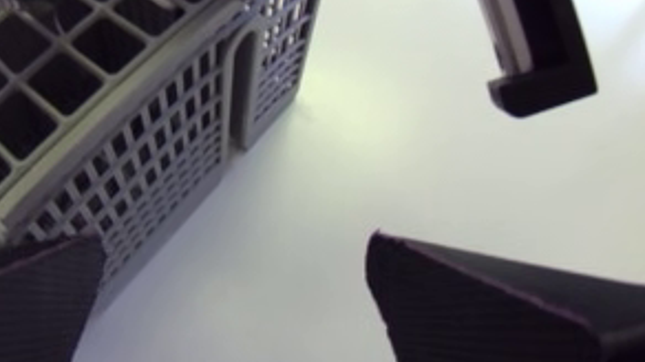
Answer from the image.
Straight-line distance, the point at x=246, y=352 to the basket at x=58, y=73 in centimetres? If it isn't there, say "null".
roughly 13.7 cm
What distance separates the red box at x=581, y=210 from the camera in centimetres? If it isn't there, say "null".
null
